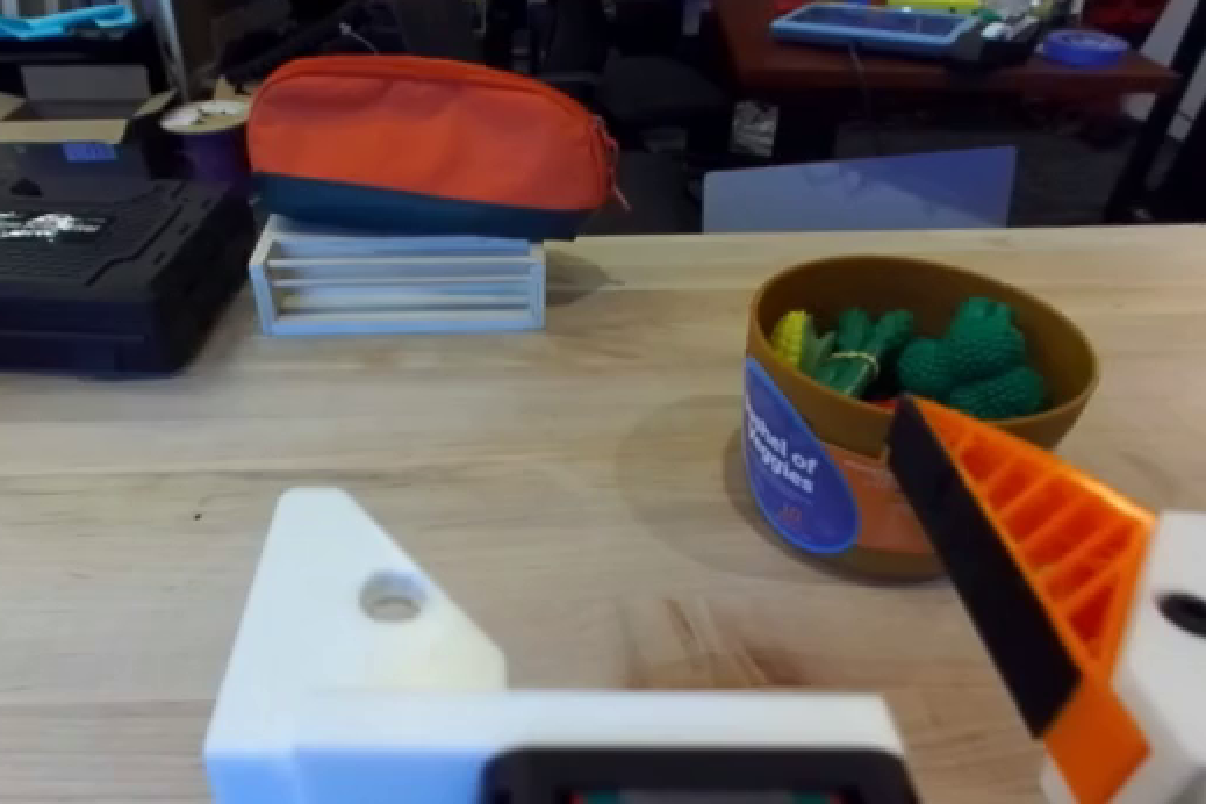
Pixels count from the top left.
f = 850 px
(1) I'd like the real length of the orange pouch at 424,145, please.
Solution: 23.0 cm.
(2) teleop here, will the orange pouch at 424,145 fit between the pads at 4 cm open?
Solution: No.
(3) Say the depth of the orange pouch at 424,145.
Solution: 52.7 cm.
